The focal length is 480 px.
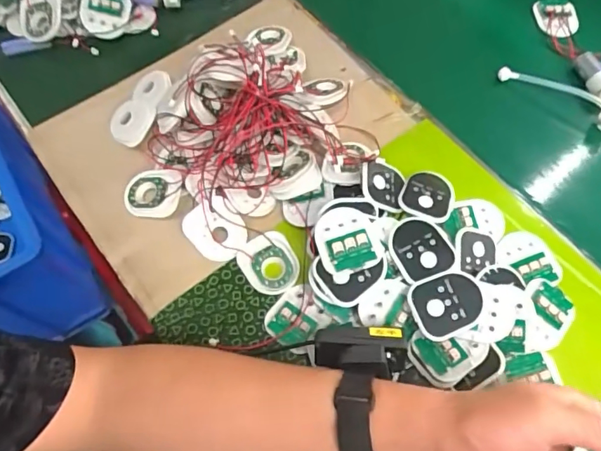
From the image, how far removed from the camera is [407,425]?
0.311 m

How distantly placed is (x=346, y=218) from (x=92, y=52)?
39.7cm

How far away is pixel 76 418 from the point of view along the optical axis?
1.137 feet

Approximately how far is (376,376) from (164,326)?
19.9 cm

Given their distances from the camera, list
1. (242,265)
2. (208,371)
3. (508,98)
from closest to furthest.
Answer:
(208,371) → (242,265) → (508,98)

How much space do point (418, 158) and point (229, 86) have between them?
0.207 metres

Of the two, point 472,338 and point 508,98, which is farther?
point 508,98

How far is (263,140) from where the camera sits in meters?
0.432

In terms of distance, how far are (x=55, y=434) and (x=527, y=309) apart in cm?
37.1

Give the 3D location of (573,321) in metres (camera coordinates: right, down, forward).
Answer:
(0.236, 0.083, 0.404)

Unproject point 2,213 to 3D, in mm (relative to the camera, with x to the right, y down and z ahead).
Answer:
(-507, -21, 856)

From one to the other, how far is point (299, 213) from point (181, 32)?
1.018 feet

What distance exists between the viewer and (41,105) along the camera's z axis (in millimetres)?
568

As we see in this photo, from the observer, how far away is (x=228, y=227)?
458 mm

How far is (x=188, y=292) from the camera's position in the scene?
17.49 inches

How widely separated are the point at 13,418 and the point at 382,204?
31.7 cm

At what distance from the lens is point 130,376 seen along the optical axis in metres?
0.355

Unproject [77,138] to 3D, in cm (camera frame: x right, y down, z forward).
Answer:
(-23.9, -9.3, 53.4)

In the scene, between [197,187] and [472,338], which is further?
[197,187]

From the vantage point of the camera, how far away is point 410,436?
31.0 centimetres

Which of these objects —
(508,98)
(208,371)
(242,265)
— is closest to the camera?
(208,371)

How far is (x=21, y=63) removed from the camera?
59.4 cm

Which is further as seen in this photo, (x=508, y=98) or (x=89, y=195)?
(x=508, y=98)
